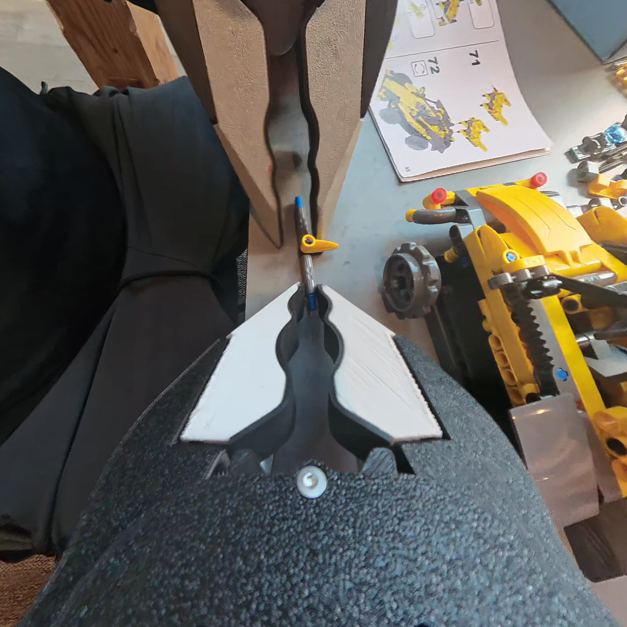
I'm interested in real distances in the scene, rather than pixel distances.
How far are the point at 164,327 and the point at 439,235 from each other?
235 millimetres

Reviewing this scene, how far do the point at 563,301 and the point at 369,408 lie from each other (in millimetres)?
104

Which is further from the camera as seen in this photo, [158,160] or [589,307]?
[158,160]

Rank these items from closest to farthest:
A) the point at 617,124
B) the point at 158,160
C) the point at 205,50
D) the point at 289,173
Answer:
the point at 205,50 → the point at 289,173 → the point at 617,124 → the point at 158,160

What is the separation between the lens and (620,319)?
0.328 ft

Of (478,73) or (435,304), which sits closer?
(435,304)

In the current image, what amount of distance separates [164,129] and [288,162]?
0.205m

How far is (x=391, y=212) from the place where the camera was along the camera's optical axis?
0.174m

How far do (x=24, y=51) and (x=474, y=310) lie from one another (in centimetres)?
171.8

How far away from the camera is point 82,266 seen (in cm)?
20.3

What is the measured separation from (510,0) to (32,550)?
62.1 centimetres

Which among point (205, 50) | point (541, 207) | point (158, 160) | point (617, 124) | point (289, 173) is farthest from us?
point (158, 160)

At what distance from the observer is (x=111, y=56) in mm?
702

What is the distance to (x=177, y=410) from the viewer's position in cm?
6.9

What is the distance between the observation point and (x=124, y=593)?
39 mm

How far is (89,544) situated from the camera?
46mm

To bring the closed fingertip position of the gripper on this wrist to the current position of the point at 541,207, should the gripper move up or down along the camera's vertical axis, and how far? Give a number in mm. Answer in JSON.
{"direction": "up", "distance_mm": 36}

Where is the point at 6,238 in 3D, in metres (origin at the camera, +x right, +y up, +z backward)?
(-0.181, 0.044, -0.155)

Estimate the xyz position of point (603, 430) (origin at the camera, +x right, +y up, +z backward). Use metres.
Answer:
(0.102, -0.041, -0.093)

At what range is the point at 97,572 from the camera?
4.1cm

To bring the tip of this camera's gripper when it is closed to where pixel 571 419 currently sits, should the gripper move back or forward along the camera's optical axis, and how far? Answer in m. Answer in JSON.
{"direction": "back", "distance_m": 0.066}

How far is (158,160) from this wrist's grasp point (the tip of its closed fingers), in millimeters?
248

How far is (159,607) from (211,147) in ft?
1.147

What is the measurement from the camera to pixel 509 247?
121mm

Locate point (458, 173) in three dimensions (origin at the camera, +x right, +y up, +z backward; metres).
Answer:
(0.103, 0.099, -0.186)

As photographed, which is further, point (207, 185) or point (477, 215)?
point (207, 185)

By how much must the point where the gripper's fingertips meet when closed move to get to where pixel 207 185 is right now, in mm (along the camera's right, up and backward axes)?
(-114, 124, -131)
